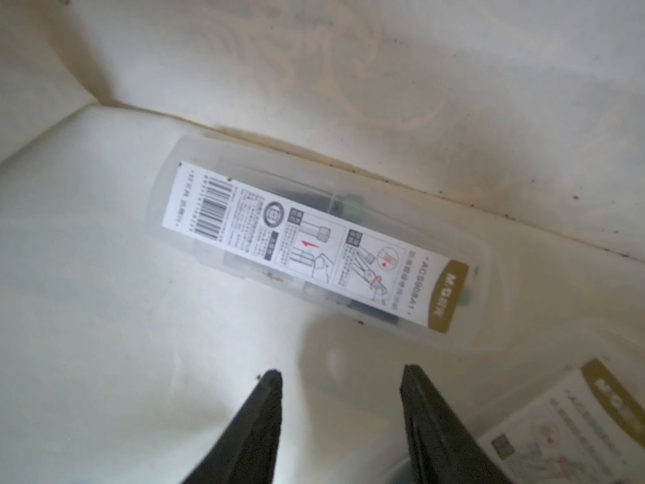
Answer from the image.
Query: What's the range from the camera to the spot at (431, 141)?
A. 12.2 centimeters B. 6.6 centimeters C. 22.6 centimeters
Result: A.
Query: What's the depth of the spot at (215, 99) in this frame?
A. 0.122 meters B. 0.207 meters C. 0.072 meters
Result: A.
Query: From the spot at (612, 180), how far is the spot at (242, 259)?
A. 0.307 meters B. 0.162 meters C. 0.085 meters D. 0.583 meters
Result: B.
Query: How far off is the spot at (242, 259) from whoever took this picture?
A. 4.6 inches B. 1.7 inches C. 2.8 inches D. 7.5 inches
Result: A.
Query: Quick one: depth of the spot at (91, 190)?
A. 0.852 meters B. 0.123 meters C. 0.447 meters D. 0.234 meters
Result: B.
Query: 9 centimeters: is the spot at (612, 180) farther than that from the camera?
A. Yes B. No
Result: A.
